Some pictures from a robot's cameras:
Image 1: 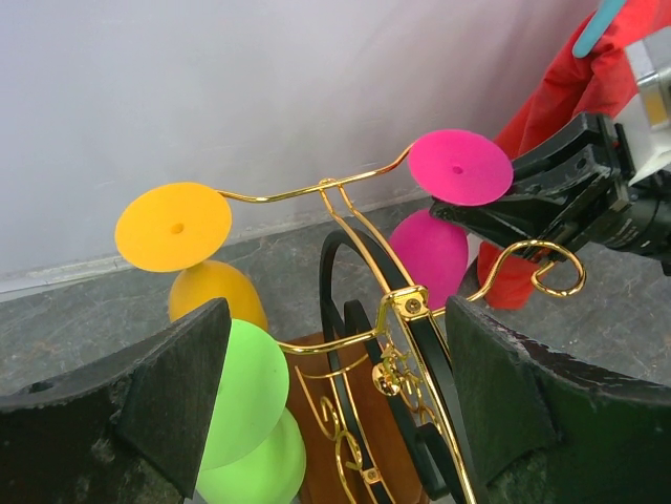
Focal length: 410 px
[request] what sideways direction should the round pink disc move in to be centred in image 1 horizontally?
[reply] left
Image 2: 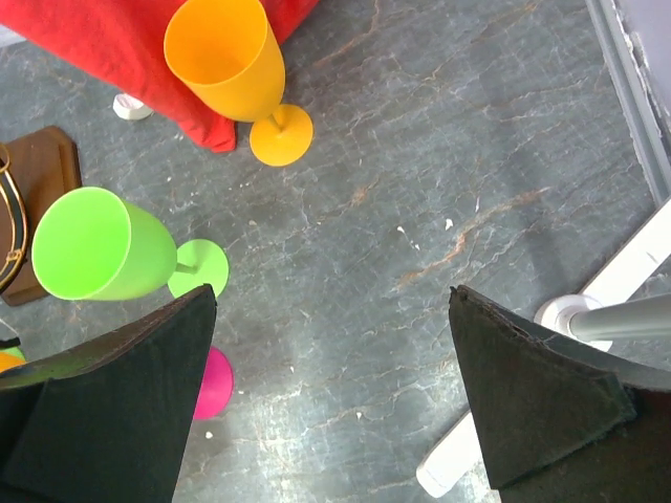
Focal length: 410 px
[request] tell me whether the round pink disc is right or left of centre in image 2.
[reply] left
